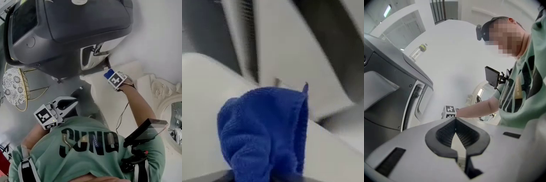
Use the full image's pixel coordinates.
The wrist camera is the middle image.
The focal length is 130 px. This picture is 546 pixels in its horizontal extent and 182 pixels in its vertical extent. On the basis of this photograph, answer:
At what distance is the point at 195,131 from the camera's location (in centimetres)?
12.1

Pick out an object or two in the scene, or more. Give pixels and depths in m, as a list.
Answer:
- cloth (265, 132): 0.101 m

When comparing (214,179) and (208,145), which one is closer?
(214,179)

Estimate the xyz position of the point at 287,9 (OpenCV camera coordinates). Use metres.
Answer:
(0.023, -0.120, 0.182)

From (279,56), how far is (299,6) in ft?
0.392

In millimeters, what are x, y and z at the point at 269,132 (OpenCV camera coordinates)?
(-2, 33, 102)

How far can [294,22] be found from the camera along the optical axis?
7.82 inches

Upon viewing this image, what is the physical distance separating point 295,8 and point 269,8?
0.132 feet

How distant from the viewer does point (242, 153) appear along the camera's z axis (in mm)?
90

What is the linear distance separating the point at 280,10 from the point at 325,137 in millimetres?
185

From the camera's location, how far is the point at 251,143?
95mm

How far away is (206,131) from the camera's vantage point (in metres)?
0.123

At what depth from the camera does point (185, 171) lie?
0.109 metres

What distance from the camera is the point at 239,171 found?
8.5cm

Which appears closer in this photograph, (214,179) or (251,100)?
(214,179)

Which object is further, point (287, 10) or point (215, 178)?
point (287, 10)

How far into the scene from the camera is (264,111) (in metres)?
0.106

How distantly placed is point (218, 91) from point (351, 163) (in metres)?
0.180
